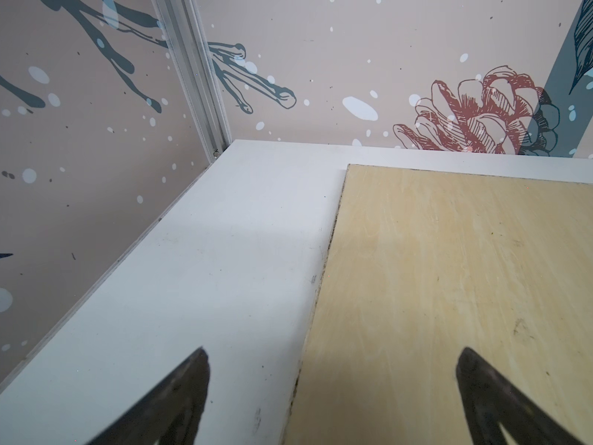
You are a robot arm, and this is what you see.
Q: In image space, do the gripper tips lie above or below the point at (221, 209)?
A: In the image, the gripper tips are below the point at (221, 209).
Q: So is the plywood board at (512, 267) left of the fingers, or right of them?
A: The lateral correction needed for the plywood board at (512, 267) is to the right.
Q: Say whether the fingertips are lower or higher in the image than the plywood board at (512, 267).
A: In the image, the fingertips appear lower than the plywood board at (512, 267).
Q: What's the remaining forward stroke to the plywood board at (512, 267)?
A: The plywood board at (512, 267) lies ahead of the gripper tips, along the gripper axis, by 11.1 centimetres.
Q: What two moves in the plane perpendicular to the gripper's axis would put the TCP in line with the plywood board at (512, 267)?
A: The sideways and vertical offset from the gripper's axis to the plywood board at (512, 267) is 15.5 centimetres right and 4.5 centimetres down.
